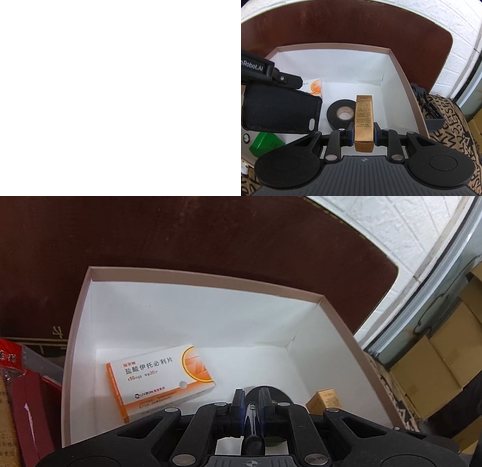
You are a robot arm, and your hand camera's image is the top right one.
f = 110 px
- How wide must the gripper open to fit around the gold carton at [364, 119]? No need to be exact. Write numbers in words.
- twenty-one millimetres
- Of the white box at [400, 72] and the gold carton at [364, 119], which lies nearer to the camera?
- the gold carton
